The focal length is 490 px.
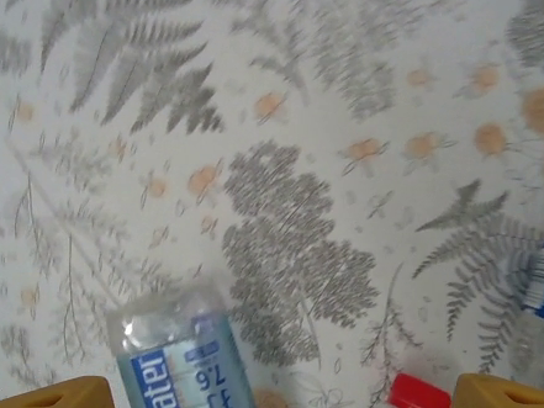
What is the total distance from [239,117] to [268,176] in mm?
39

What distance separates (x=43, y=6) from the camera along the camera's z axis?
11.47 inches

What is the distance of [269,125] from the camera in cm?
29.0

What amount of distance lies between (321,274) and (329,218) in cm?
3.3

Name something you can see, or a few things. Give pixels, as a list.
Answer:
- soda-water-labelled bottle (186, 401)

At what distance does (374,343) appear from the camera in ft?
0.931

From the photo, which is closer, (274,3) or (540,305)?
(540,305)

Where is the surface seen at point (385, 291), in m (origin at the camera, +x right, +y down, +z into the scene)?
(0.067, 0.052, 0.286)

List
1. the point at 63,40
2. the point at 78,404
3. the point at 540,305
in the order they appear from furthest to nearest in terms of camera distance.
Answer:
the point at 63,40 > the point at 540,305 > the point at 78,404

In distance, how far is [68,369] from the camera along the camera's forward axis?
278 millimetres

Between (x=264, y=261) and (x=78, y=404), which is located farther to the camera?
(x=264, y=261)

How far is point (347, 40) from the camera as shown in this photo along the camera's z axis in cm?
29.5

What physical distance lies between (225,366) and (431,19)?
234 millimetres

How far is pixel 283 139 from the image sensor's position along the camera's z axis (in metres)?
0.290

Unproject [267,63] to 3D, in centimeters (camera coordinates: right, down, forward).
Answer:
(-0.3, -8.4, 29.3)

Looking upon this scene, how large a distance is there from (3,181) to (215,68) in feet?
0.461

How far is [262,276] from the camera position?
28.5 cm

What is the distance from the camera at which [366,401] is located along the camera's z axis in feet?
0.921
